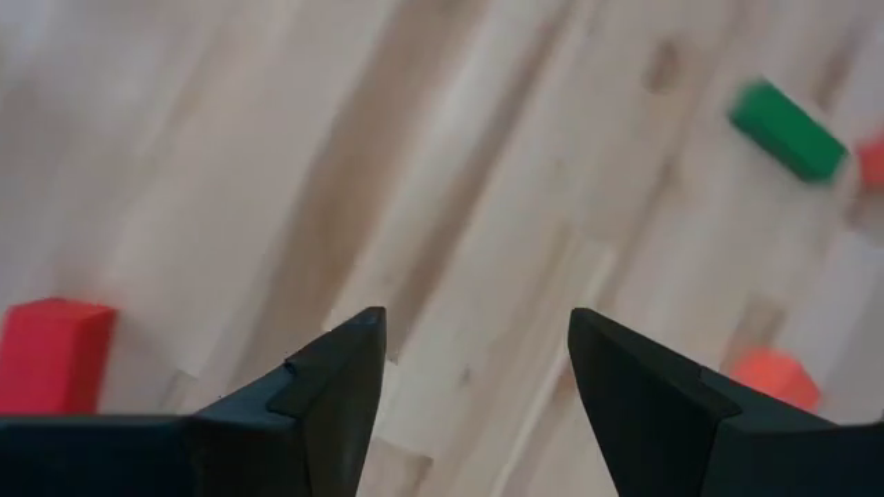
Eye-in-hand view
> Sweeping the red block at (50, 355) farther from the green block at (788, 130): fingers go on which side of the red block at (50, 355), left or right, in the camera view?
right
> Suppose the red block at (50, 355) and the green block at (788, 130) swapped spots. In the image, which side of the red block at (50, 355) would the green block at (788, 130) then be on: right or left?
left
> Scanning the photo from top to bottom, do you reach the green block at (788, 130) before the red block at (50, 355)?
yes
